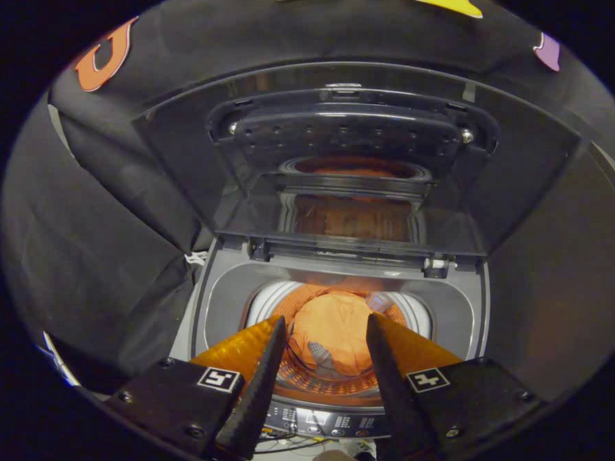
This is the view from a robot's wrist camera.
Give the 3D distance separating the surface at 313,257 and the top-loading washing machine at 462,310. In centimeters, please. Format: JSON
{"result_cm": 18.3}

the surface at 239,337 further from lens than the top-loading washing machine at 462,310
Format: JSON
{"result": false}

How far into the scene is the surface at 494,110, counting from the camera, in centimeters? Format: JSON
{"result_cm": 7.3}

